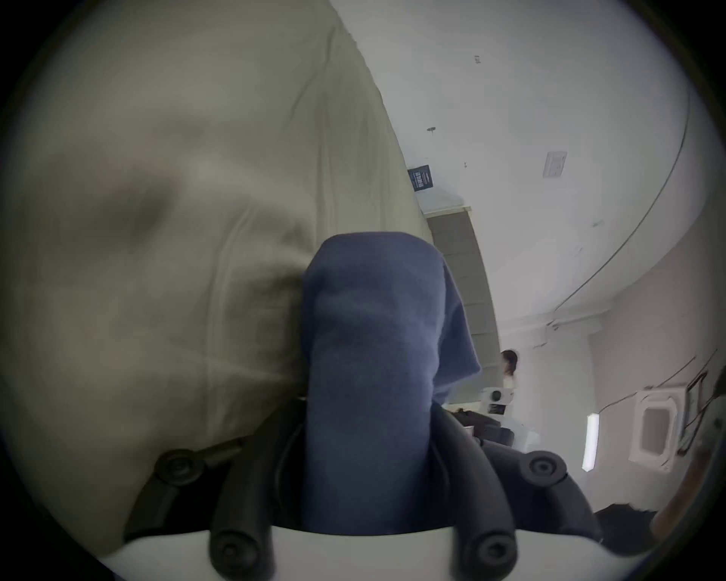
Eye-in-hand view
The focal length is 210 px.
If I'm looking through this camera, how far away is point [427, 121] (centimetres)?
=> 77.4
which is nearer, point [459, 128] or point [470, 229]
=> point [459, 128]
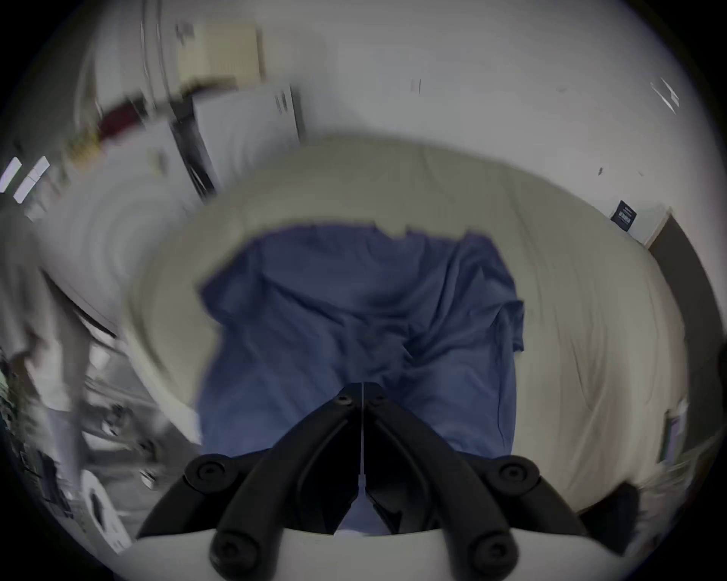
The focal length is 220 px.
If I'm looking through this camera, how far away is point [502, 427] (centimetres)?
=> 16.3
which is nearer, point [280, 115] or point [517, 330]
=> point [517, 330]
